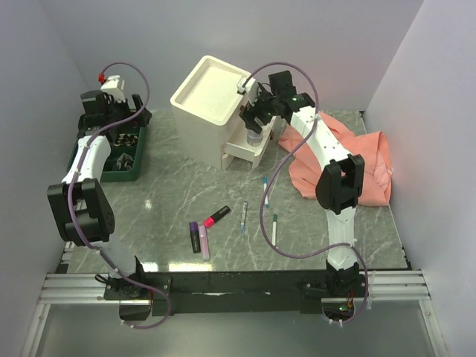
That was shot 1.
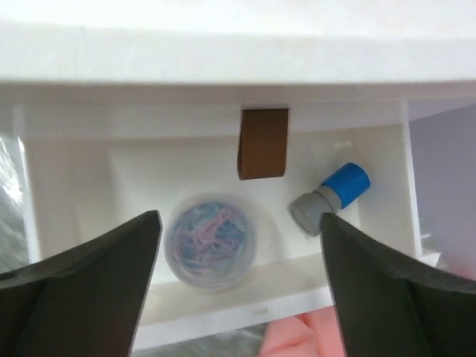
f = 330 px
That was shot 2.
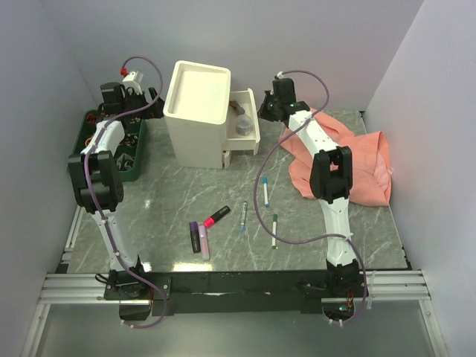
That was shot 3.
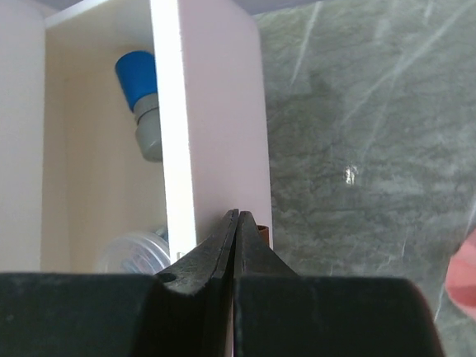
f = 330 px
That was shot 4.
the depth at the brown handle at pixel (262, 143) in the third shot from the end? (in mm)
135 millimetres

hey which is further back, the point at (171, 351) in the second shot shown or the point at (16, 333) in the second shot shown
the point at (171, 351) in the second shot shown

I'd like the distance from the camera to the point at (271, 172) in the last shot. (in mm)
275 millimetres

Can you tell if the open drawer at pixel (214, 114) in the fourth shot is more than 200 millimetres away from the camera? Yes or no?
no

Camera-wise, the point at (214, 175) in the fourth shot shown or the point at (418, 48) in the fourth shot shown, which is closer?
the point at (214, 175) in the fourth shot shown

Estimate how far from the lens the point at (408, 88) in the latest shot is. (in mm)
220 millimetres

